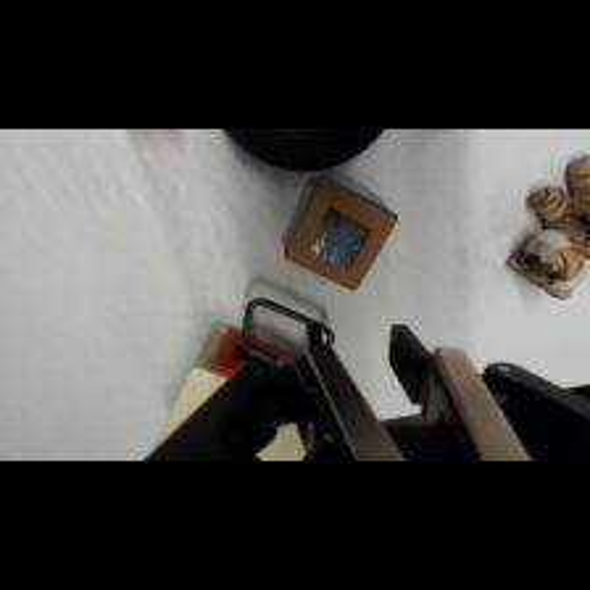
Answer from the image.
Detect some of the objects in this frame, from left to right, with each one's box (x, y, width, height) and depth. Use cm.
black bowl: [227, 129, 158, 42], 32.1 cm
brown wooden box: [284, 179, 114, 111], 31.5 cm
tiger plush toy: [508, 158, 82, 142], 32.9 cm

